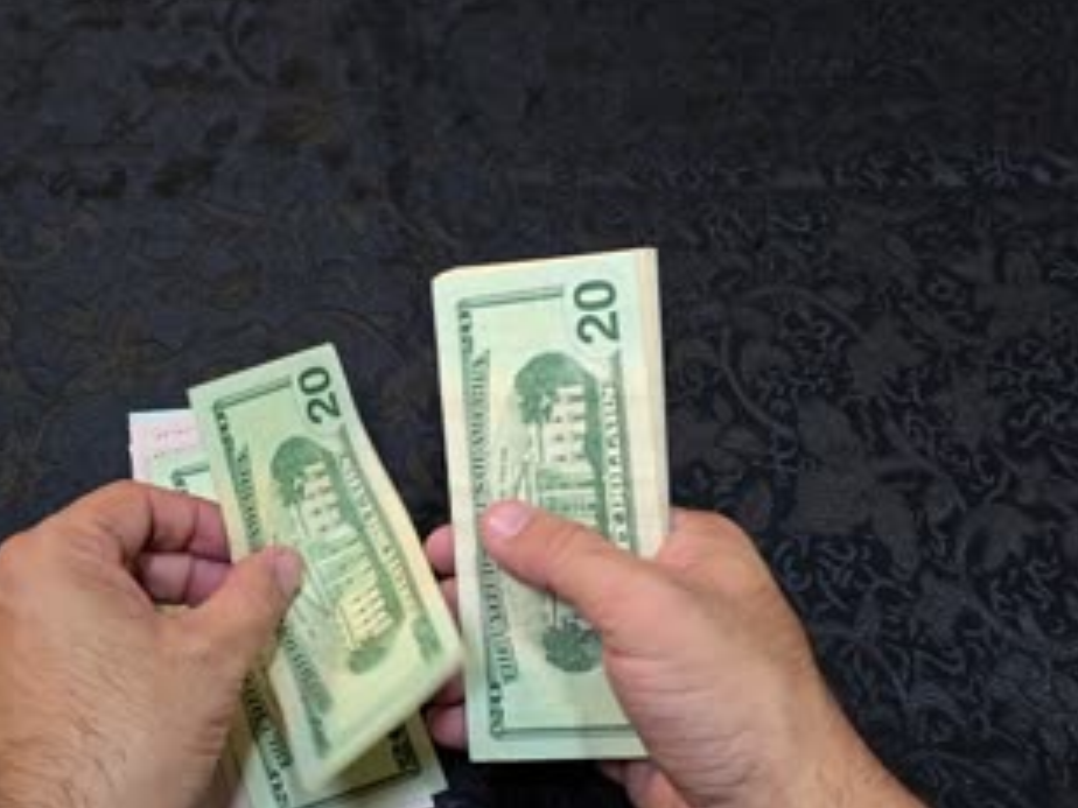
For my lab report, what is the width of the green banknote at x=561, y=459 (cm)? A rough figure will do. Digits only. 7
If you measured the green banknote at x=561, y=459 with a tape, what would you get along its longest side (cm)? A rough figure will do. Digits only. 15
What's the depth of the green banknote at x=561, y=459 in this frame (cm)? A rough figure will do. Digits only. 53
